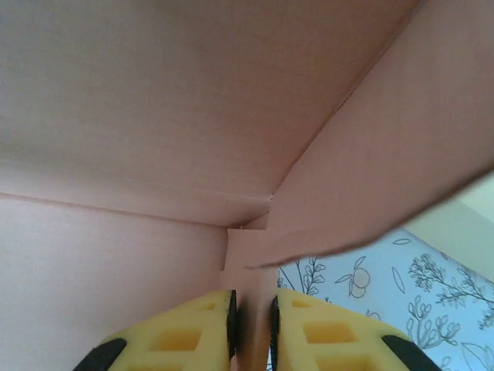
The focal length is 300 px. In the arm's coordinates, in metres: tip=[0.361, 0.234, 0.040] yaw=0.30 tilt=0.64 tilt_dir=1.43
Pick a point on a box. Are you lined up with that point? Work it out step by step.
Box: pixel (154, 115)
Spot straight below the gripper: (253, 300)
Offset right in the picture ~ -0.031 m
Offset up in the picture ~ 0.045 m
Picture right, in the arm's axes = (cos(yaw), sin(yaw)) = (cos(0.30), sin(0.30)) = (0.955, 0.296)
Picture up, in the arm's axes = (-sin(yaw), cos(yaw)) = (-0.296, 0.955)
Move = offset right * picture right + offset up * picture up = -0.031 * (0.955, 0.296) + 0.045 * (-0.296, 0.955) = (-0.043, 0.034) m
Target = tip + move = (0.361, 0.234) + (-0.043, 0.034) = (0.318, 0.268) m
Length of the move = sqrt((-0.043)**2 + 0.034**2) = 0.055 m
Lined up (within 0.02 m)? 0.055 >= 0.02, so no
